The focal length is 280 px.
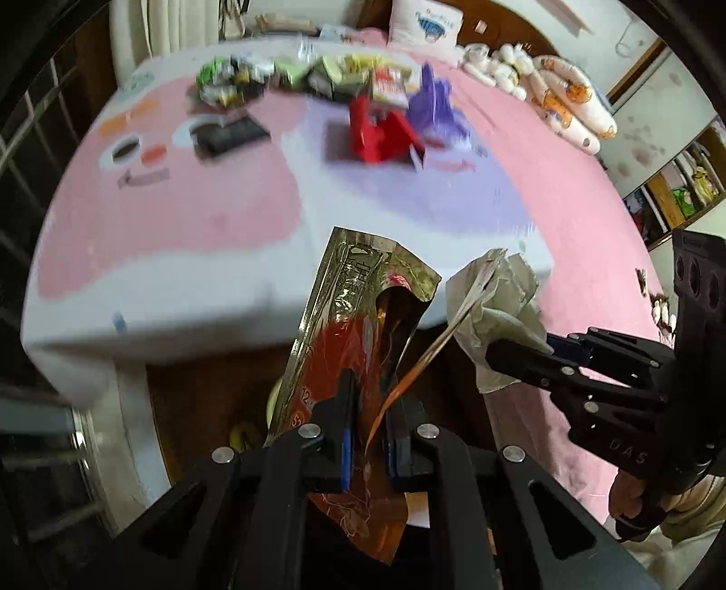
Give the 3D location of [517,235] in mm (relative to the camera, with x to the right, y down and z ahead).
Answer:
(197, -91, 310)

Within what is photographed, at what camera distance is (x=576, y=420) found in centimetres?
8.1

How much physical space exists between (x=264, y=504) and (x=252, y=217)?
220 millimetres

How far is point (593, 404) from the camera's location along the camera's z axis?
7.7 cm

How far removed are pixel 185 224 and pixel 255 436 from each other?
700 millimetres

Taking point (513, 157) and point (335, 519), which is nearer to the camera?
point (335, 519)

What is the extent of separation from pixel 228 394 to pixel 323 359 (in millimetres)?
748

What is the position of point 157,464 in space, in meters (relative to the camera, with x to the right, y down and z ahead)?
(-0.545, 0.418, 0.501)

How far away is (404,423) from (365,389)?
2.1 centimetres

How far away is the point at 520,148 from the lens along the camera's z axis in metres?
0.733

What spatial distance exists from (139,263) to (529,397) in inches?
27.79

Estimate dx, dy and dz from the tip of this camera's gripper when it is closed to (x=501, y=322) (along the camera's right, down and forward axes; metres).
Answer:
(0.073, -0.027, 0.004)

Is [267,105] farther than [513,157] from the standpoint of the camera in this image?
No

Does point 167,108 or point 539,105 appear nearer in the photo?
point 167,108

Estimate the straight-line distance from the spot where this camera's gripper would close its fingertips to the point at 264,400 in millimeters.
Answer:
730

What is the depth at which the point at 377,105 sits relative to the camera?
303 mm

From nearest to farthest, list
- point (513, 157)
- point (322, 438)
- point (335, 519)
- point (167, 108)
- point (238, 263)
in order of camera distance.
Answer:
point (322, 438) < point (335, 519) < point (238, 263) < point (167, 108) < point (513, 157)

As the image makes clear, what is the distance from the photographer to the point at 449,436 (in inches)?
2.85

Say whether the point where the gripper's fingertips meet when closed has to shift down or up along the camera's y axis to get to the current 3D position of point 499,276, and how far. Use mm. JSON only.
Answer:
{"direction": "up", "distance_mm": 51}

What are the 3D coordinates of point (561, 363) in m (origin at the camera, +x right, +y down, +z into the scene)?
(0.093, 0.027, 0.105)

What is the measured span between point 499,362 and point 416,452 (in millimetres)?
83

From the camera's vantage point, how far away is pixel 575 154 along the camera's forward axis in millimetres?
1080

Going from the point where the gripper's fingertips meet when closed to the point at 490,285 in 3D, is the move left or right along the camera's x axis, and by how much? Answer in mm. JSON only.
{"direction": "right", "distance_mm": 69}

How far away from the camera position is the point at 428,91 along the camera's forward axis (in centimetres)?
28.7

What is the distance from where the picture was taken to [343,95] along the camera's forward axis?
0.307 metres

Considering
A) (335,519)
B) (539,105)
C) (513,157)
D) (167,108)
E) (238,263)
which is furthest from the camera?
(539,105)

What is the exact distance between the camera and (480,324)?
142 millimetres
